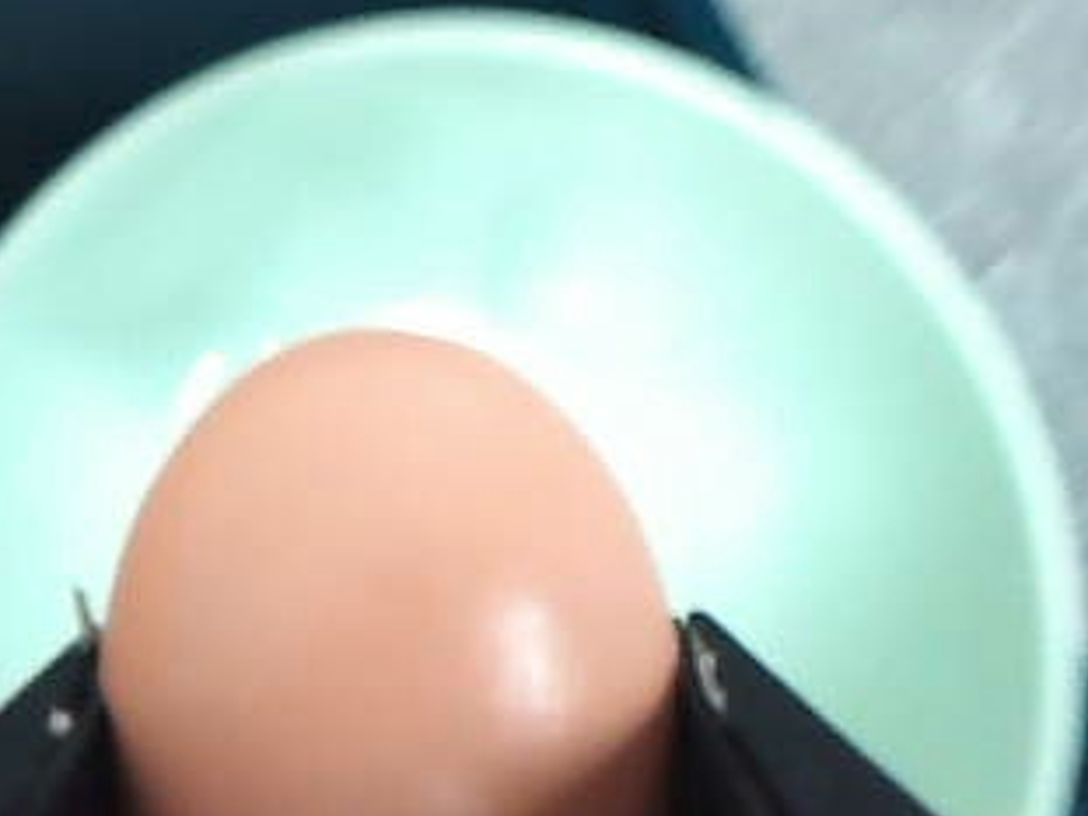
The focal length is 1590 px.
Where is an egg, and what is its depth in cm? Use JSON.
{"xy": [390, 635], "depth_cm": 9.9}
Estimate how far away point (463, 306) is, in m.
0.224
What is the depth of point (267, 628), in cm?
10.1
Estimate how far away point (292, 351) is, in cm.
11.5
